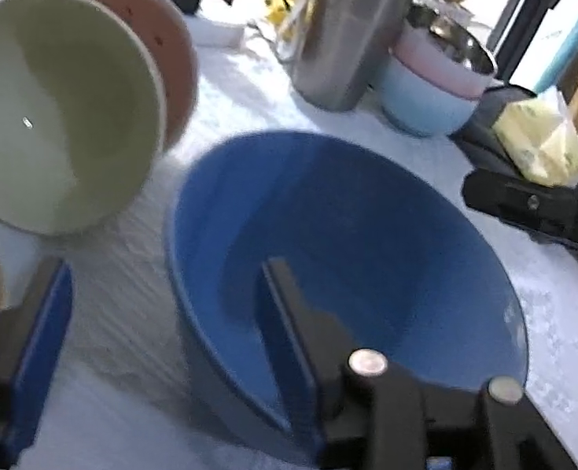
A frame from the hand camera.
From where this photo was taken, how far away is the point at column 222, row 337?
Somewhere near 22.0 centimeters.
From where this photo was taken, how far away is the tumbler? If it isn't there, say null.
37.8 centimeters from the camera.
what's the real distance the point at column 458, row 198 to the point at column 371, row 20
Roughly 17.5 centimeters in a straight line.
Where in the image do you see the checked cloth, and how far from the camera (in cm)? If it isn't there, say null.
null
